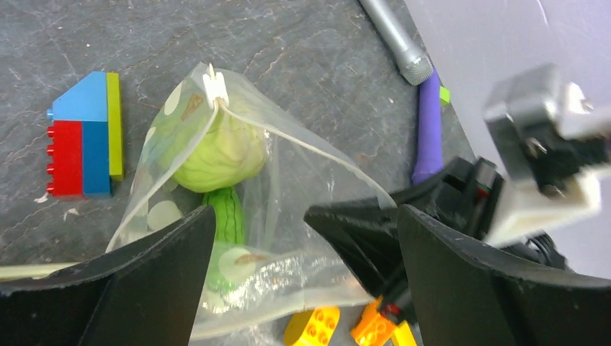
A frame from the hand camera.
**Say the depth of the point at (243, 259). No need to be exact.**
It's 0.24 meters away.

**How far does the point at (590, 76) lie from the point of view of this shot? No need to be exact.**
It's 0.44 meters away.

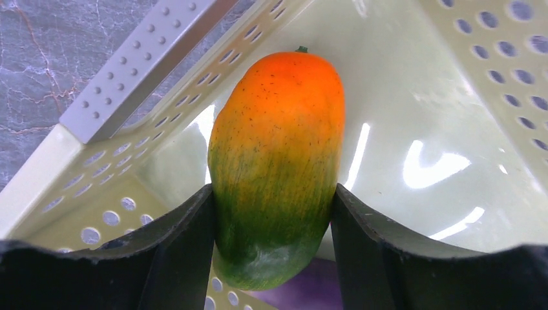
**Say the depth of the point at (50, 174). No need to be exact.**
It's 0.09 meters away.

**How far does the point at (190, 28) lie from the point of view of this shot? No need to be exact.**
It's 0.08 meters away.

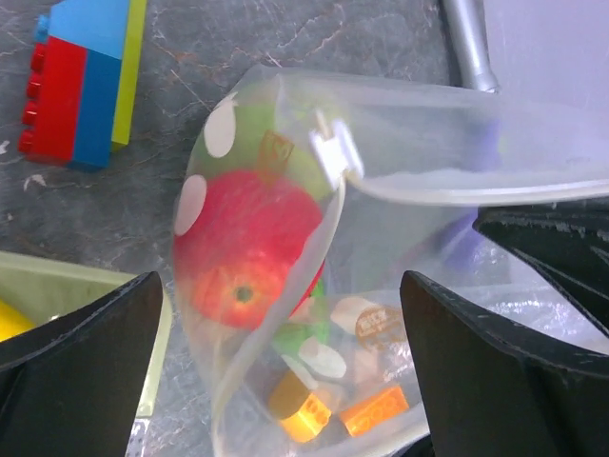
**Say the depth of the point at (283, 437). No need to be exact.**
It's 0.35 meters away.

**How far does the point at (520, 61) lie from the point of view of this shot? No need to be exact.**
It's 0.60 meters away.

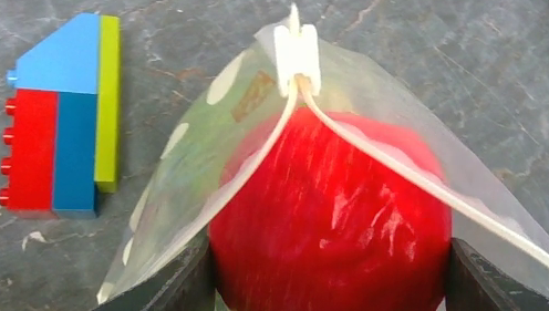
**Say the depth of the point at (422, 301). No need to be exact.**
It's 0.12 meters away.

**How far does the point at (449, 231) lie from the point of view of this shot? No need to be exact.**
It's 0.13 meters away.

